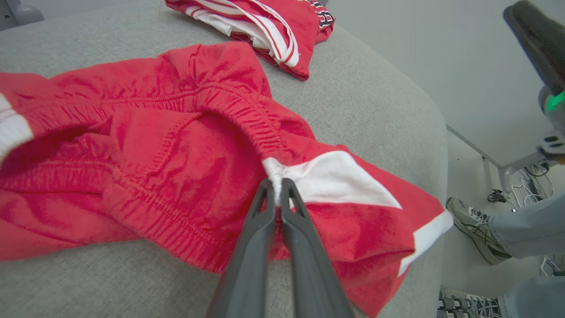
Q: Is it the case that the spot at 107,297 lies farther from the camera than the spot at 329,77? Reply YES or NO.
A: NO.
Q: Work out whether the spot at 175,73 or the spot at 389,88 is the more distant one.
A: The spot at 389,88.
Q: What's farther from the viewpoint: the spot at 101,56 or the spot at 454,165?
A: The spot at 454,165.
